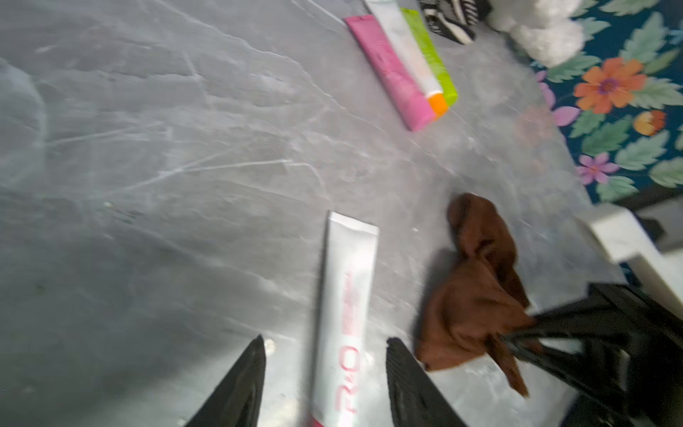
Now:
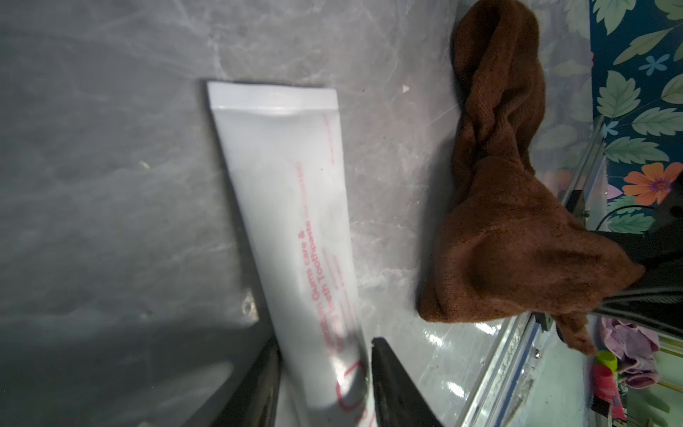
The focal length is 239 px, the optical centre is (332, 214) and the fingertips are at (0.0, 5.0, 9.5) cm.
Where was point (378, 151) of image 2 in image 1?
[396, 257]
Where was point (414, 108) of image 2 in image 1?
[420, 240]
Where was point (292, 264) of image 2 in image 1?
[338, 283]
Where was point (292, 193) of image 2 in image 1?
[347, 255]
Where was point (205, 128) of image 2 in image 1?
[324, 228]
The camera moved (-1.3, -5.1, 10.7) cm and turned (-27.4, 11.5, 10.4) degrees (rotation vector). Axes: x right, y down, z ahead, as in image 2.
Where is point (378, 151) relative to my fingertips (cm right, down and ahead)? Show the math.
Match in image 1: (396, 257)
Lens distortion: small
With the camera's turn undone = (396, 257) rotated by (27.4, -11.5, -10.4) degrees = (343, 133)
Shift in x = 343 - 378 = -35 px
Pixels from centre = 343 - 332 = 11 px
Depth = (focal length × move right - pixels from centre × move ahead) / shift = (239 × (-1.3) - 11 × 10.7) / (-35) = (-310.7 - 117.7) / (-35) = -428.4 / (-35) = 12.2 cm
Right of the camera ≈ 2.4 cm
Down from the camera ≈ -3.0 cm
Offset = (right, down, depth) - fingertips = (2.4, -3.0, 12.2) - (0.0, 5.0, 9.5) = (2.4, -8.0, 2.7) cm
If I closed now, would that point be between the fingertips? no
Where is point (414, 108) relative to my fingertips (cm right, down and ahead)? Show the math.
Match in image 1: (420, 240)
Lens distortion: small
With the camera's turn undone = (420, 240) rotated by (27.4, -11.5, -10.4) degrees = (365, 110)
Shift in x = 365 - 414 = -49 px
Pixels from centre = 365 - 332 = 33 px
Depth = (focal length × move right - pixels from centre × move ahead) / shift = (239 × (-1.3) - 33 × 10.7) / (-49) = (-310.7 - 353.1) / (-49) = -663.8 / (-49) = 13.5 cm
Right of the camera ≈ 4.7 cm
Down from the camera ≈ -5.7 cm
Offset = (right, down, depth) - fingertips = (4.7, -5.7, 13.5) - (0.0, 5.0, 9.5) = (4.7, -10.7, 4.0) cm
If I closed now, would that point be between the fingertips? no
